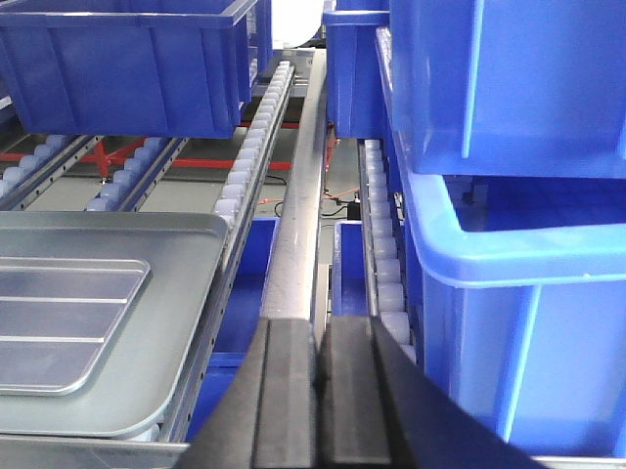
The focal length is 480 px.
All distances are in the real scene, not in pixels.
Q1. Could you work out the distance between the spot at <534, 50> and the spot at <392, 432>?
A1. ~20.6 centimeters

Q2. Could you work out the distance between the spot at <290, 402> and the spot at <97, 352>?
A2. ~30.3 centimeters

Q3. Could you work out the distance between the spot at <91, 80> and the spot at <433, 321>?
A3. ~60.8 centimeters

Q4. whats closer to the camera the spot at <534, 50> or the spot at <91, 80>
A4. the spot at <534, 50>

